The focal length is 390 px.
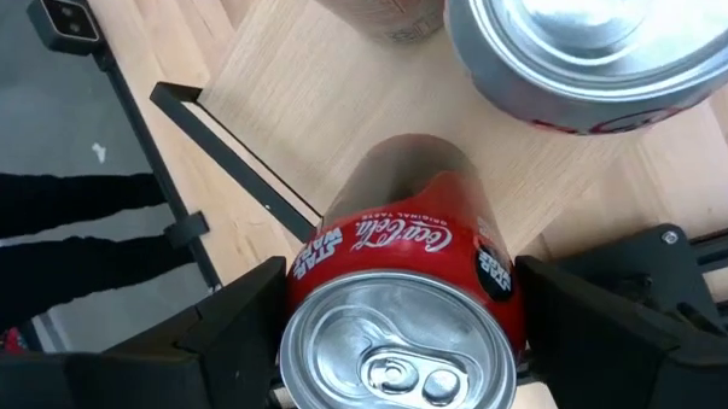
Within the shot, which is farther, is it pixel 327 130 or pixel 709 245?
pixel 709 245

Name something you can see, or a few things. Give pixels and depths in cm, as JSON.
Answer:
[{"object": "red can", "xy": [402, 310], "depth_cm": 8.1}, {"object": "silver can", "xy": [600, 45], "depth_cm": 7.1}]

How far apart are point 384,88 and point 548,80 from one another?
0.438 feet

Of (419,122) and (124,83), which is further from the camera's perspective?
(124,83)

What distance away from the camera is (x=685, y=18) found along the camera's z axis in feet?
0.217

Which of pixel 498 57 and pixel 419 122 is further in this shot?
pixel 419 122

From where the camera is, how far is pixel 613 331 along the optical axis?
0.068 meters

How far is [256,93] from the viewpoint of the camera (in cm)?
22.4

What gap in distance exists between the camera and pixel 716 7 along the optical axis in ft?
0.210

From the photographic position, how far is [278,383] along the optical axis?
42.5 centimetres

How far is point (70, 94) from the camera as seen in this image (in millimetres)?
1551

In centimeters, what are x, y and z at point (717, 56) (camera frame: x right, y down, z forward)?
(6.1, -2.6, 6.6)

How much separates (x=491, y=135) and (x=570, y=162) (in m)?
0.038

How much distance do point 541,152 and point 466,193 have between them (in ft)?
0.302

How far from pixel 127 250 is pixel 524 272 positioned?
1.186 metres

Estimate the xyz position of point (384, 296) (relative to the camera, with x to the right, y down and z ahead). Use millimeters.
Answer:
(4, 19, 80)

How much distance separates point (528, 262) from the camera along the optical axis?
0.100 metres

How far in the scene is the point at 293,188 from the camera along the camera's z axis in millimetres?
228
